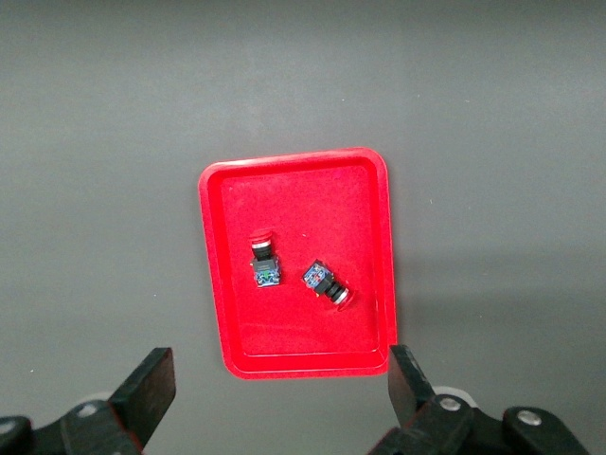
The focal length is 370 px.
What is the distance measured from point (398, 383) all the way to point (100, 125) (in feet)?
1.898

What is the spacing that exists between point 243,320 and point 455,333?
0.325 metres

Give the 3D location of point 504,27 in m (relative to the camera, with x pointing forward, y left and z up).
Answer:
(0.473, -0.258, 0.266)

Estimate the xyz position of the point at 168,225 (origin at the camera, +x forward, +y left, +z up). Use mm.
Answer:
(565, 212, 10)

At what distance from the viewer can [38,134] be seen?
0.559 metres

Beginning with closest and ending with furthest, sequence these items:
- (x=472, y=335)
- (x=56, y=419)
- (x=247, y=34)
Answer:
1. (x=247, y=34)
2. (x=472, y=335)
3. (x=56, y=419)

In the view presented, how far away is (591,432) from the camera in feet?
1.818

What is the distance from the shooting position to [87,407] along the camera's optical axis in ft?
0.347

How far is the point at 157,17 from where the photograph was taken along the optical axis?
513mm

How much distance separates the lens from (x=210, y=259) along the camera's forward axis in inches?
21.44

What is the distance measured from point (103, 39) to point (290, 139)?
307 mm

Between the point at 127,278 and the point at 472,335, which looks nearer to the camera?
the point at 472,335

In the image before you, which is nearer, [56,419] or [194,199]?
[194,199]

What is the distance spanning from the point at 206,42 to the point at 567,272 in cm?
60.5

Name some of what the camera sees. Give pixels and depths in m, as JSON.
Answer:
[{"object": "red tray", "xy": [312, 190], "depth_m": 0.532}]

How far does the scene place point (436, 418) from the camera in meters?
0.099

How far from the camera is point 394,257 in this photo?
53.8 centimetres

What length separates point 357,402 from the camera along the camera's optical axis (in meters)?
0.584
